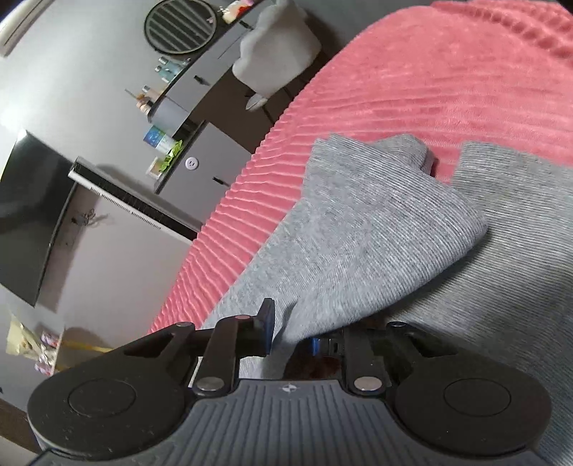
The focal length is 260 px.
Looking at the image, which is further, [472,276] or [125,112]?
[125,112]

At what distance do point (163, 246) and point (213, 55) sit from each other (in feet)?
3.907

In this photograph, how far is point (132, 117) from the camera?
125.7 centimetres

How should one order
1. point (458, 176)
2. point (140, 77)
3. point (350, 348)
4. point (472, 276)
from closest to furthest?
point (350, 348) → point (472, 276) → point (458, 176) → point (140, 77)

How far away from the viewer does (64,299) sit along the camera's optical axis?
55.58 inches

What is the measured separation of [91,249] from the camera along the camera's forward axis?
4.740 ft

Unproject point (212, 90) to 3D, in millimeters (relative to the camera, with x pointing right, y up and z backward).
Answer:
(-350, 773, -1127)

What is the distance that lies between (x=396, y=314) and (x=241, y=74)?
1215 mm

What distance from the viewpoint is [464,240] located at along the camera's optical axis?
84 millimetres

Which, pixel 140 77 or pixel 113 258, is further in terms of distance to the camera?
pixel 113 258

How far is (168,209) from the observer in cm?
141.4

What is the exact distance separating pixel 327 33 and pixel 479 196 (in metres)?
1.417

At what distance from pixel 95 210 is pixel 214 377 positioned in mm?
1790

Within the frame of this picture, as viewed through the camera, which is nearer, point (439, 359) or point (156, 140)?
point (439, 359)

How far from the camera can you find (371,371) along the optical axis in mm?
62

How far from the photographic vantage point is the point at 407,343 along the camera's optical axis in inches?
2.90

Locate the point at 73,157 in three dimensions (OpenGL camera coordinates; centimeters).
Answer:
(-124.3, 53.9, -117.3)

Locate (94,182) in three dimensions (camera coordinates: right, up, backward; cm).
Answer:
(-97.4, 34.3, -111.8)

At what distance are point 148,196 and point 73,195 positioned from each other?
542 millimetres

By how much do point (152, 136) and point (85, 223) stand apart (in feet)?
2.311

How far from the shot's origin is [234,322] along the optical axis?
93 millimetres

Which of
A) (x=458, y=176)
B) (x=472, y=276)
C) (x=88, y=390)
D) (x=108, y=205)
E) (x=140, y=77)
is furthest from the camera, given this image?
(x=108, y=205)

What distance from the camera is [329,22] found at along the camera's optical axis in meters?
0.952
